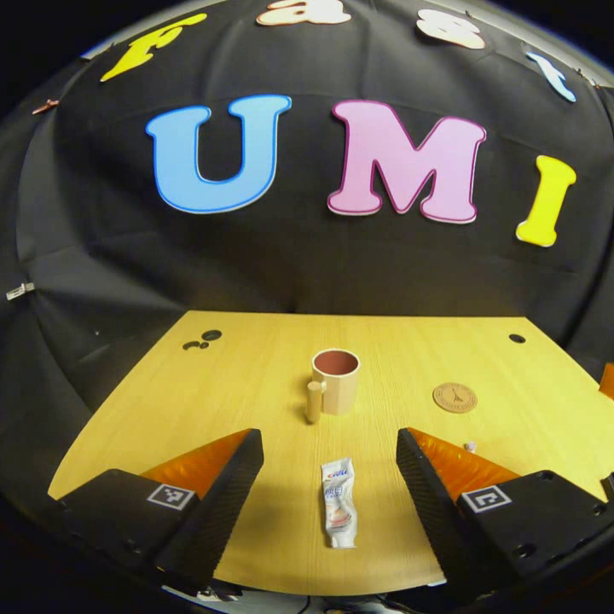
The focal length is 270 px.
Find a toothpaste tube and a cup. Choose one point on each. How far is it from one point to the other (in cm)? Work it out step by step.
Toothpaste tube: pixel (339, 467), depth: about 30.3 cm
Cup: pixel (336, 363), depth: about 44.4 cm
Offset in the image plane: about 13.3 cm
Depth offset = 44.4 - 30.3 = 14.1 cm
Straight-line distance = sqrt(offset in the image plane^2 + depth offset^2) = sqrt(13.3^2 + 14.1^2) = 19.4 cm
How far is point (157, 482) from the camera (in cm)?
6.7
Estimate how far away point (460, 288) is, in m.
0.681
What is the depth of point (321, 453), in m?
0.345
